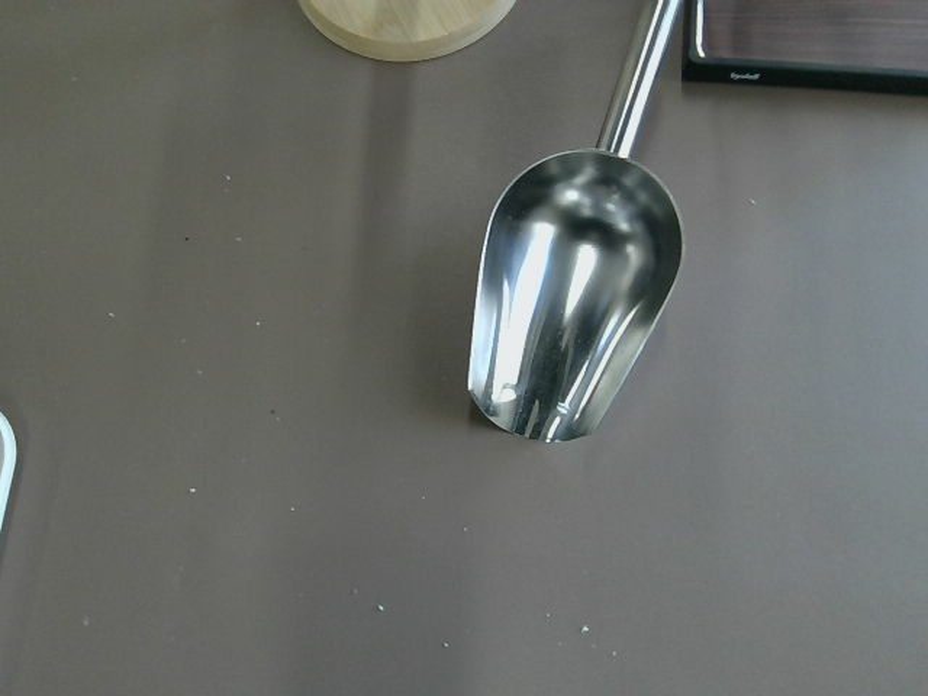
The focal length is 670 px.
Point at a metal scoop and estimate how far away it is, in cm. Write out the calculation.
Location: (585, 238)
Endpoints: (515, 180), (680, 255)
Size in the image = √((680 - 515)² + (255 - 180)²) = 181 px
Physical size ≈ 9.0 cm
Depth = focal length × physical size / size in the image = 670 × 9.0 / 181 = 33.3 cm
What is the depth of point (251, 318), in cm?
37.7
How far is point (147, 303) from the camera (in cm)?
38.3
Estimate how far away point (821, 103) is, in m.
0.385
